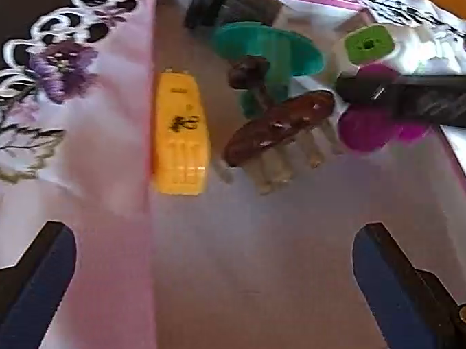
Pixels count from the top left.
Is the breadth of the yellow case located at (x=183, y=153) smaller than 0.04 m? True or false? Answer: true
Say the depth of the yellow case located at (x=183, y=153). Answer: From the lens, the yellow case located at (x=183, y=153) is about 198 mm away.
